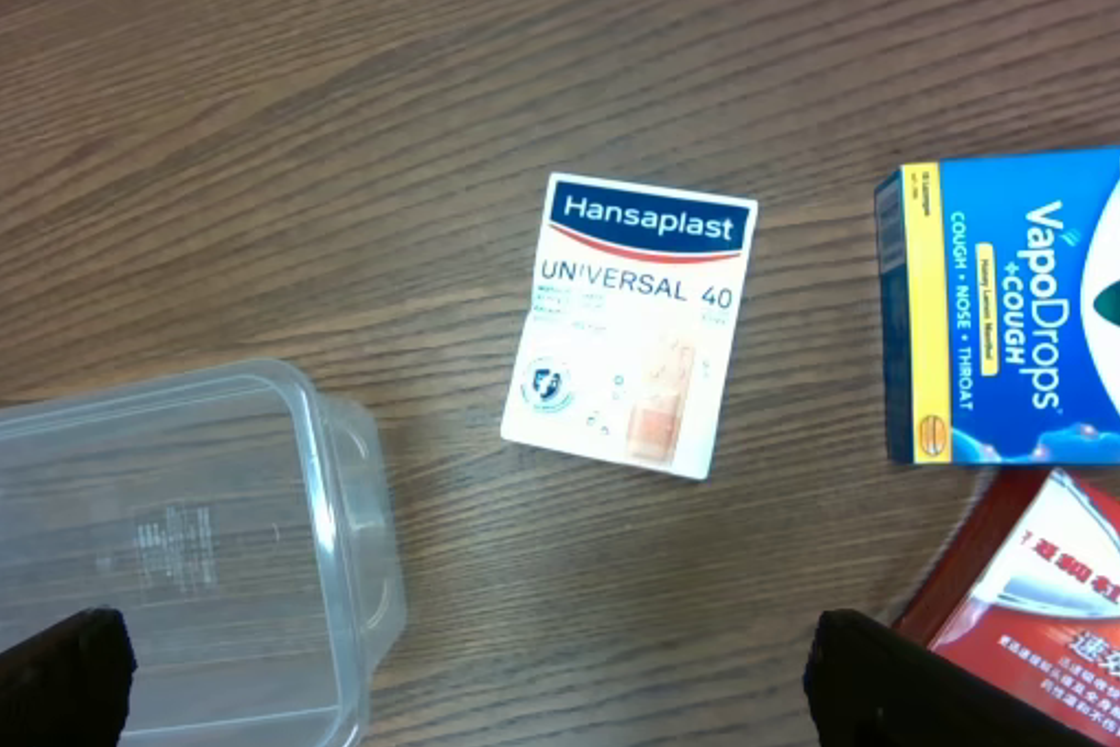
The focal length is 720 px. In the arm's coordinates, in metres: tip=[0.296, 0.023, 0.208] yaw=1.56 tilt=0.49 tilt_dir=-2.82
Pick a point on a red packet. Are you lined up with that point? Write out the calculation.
Red packet: at (1039, 607)
Spot straight below the gripper: (550, 487)
Offset right in the picture ~ 0.170 m
Offset up in the picture ~ -0.035 m
Picture right, in the arm's axes = (cos(yaw), sin(yaw)) = (cos(1.56), sin(1.56)) = (0.011, 1.000)
Picture up, in the arm's axes = (-sin(yaw), cos(yaw)) = (-1.000, 0.011)
Move = offset right * picture right + offset up * picture up = 0.170 * (0.011, 1.000) + (-0.035) * (-1.000, 0.011) = (0.037, 0.170) m
New position = tip + move = (0.296, 0.023) + (0.037, 0.170) = (0.333, 0.193) m
Length of the move = sqrt(0.037**2 + 0.170**2) = 0.174 m
Lined up (within 0.02 m)? 0.174 >= 0.02, so no
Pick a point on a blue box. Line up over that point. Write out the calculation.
Blue box: at (1020, 236)
Spot straight below the gripper: (550, 487)
Offset right in the picture ~ 0.169 m
Offset up in the picture ~ 0.096 m
Picture right, in the arm's axes = (cos(yaw), sin(yaw)) = (cos(1.56), sin(1.56)) = (0.011, 1.000)
Picture up, in the arm's axes = (-sin(yaw), cos(yaw)) = (-1.000, 0.011)
Move = offset right * picture right + offset up * picture up = 0.169 * (0.011, 1.000) + 0.096 * (-1.000, 0.011) = (-0.094, 0.170) m
New position = tip + move = (0.296, 0.023) + (-0.094, 0.170) = (0.202, 0.193) m
Length of the move = sqrt((-0.094)**2 + 0.170**2) = 0.194 m
Lined up to begin with (within 0.02 m)? 0.194 >= 0.02, so no
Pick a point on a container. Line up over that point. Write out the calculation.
Container: at (170, 499)
Spot straight below the gripper: (550, 487)
Offset right in the picture ~ -0.182 m
Offset up in the picture ~ -0.009 m
Picture right, in the arm's axes = (cos(yaw), sin(yaw)) = (cos(1.56), sin(1.56)) = (0.011, 1.000)
Picture up, in the arm's axes = (-sin(yaw), cos(yaw)) = (-1.000, 0.011)
Move = offset right * picture right + offset up * picture up = -0.182 * (0.011, 1.000) + (-0.009) * (-1.000, 0.011) = (0.007, -0.182) m
New position = tip + move = (0.296, 0.023) + (0.007, -0.182) = (0.303, -0.159) m
Length of the move = sqrt(0.007**2 + (-0.182)**2) = 0.182 m
Lined up to begin with (within 0.02 m)? 0.182 >= 0.02, so no
